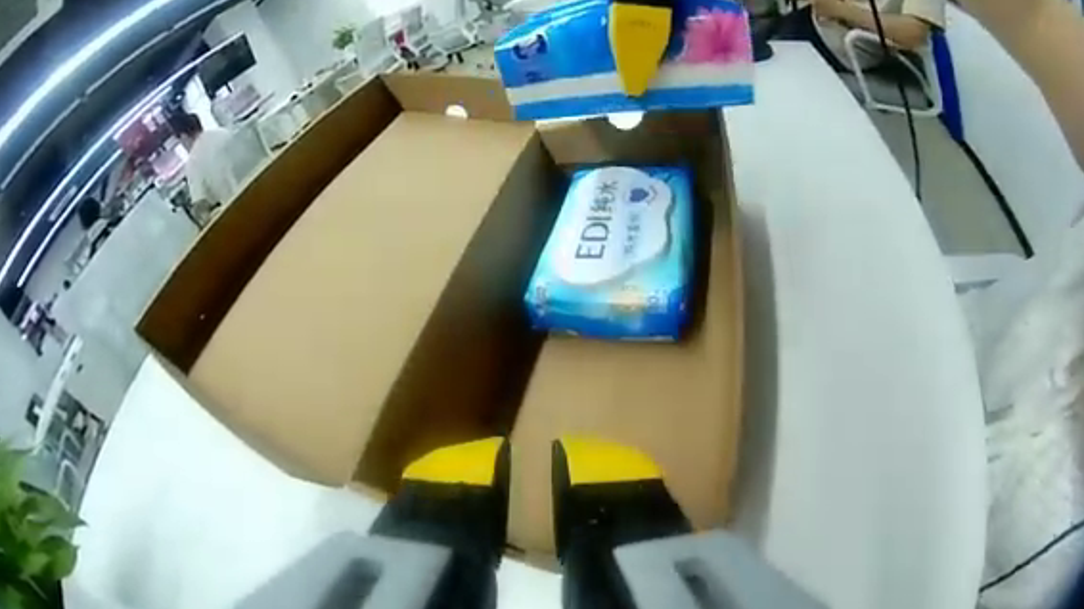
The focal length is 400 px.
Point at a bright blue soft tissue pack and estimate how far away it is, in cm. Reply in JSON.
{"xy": [611, 278], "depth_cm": 23.2}
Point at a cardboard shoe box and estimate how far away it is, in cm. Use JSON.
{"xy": [343, 316], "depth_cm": 20.8}
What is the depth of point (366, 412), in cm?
17.5
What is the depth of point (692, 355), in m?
0.233
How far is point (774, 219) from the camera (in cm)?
28.3
